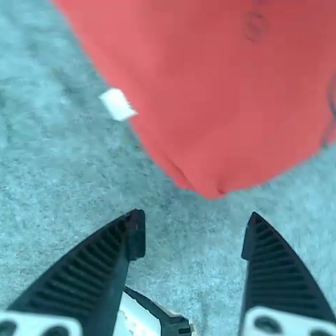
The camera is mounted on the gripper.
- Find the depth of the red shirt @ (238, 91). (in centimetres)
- 14.7 centimetres.
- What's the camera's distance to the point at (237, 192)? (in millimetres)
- 218 millimetres.
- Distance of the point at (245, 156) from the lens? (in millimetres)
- 158 millimetres.
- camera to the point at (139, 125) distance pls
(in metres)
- 0.154 metres.
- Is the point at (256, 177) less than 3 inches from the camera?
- No.
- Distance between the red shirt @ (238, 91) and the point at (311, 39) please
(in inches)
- 1.6 inches.
